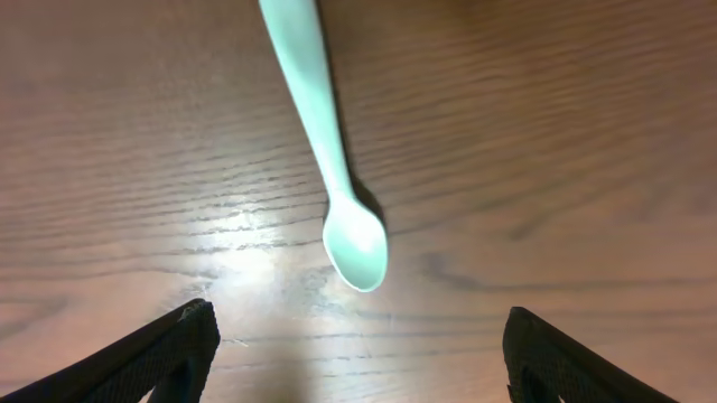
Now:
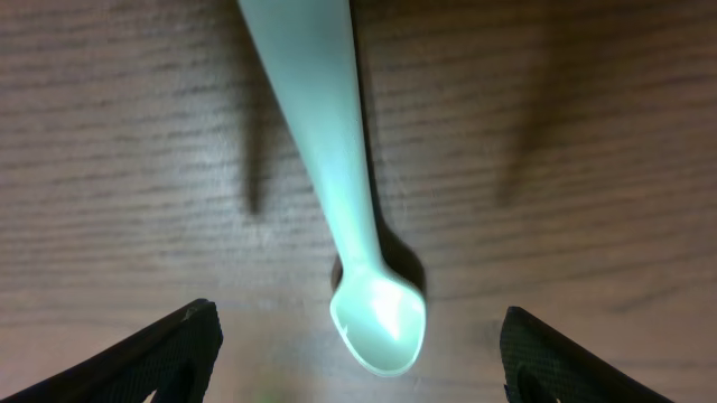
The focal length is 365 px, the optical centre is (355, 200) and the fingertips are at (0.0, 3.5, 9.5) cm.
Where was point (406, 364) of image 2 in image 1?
[376, 282]
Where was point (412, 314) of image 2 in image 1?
[377, 234]
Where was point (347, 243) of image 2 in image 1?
[330, 175]
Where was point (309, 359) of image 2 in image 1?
[307, 298]
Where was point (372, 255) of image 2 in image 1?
[347, 186]
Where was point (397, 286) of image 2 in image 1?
[363, 213]
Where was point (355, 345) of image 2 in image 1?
[340, 268]
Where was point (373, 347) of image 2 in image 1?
[353, 269]
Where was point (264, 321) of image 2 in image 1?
[272, 261]
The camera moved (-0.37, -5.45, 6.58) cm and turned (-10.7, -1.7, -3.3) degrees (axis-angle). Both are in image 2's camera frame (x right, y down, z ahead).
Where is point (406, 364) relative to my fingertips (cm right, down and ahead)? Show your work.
In image 1: (376, 282)
Lens distortion: small
Corrected for the turn = (376, 282) rotated by (10.7, 1.7, 3.3) degrees = (384, 214)
Parallax in y = 214 - 364 = -150 px
Pixels from centre = 214 - 200 = 14 px
Depth = (focal length * move down - pixels from centre * move ahead) / parallax = (365 * (-5.45) - 14 * 6.58) / (-150) = (-1989.25 - 92.12) / (-150) = -2081.37 / (-150) = 13.9 cm
Right of the camera = (x - centre x) * depth / focal length = (406 - 355) * 13.9 / 365 = 1.9 cm
Down from the camera = (y - centre y) * depth / focal length = (364 - 200) * 13.9 / 365 = 6.2 cm
From the fingertips = (right, down, depth) - fingertips = (1.9, 6.2, 13.9) - (0.0, 3.5, 9.5) = (1.9, 2.7, 4.4) cm
Would closing now pinch that exact spot? no
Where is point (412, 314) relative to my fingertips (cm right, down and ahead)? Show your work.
In image 1: (377, 234)
Lens distortion: small
Corrected for the turn = (377, 234) rotated by (10.7, 1.7, 3.3) degrees = (388, 167)
Parallax in y = 167 - 314 = -147 px
Pixels from centre = 167 - 200 = -33 px
Depth = (focal length * move down - pixels from centre * move ahead) / parallax = (365 * (-5.45) - (-33) * 6.58) / (-147) = (-1989.25 - (-217.14)) / (-147) = -1772.11 / (-147) = 12.1 cm
Right of the camera = (x - centre x) * depth / focal length = (412 - 355) * 12.1 / 365 = 1.9 cm
Down from the camera = (y - centre y) * depth / focal length = (314 - 200) * 12.1 / 365 = 3.8 cm
From the fingertips = (right, down, depth) - fingertips = (1.9, 3.8, 12.1) - (0.0, 3.5, 9.5) = (1.9, 0.3, 2.6) cm
Would closing now pinch that exact spot? no
